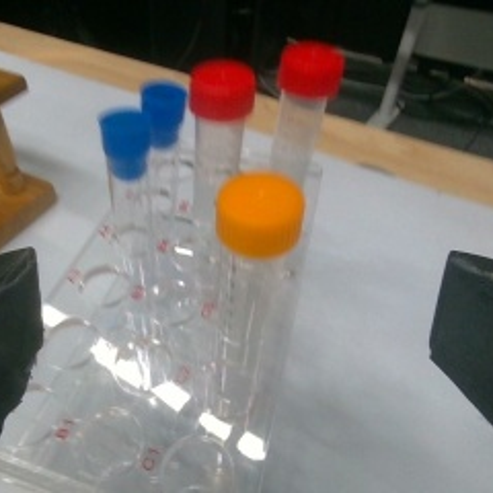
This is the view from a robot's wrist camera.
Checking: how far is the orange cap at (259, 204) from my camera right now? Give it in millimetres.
102 mm.
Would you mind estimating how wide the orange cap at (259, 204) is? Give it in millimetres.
20 mm.
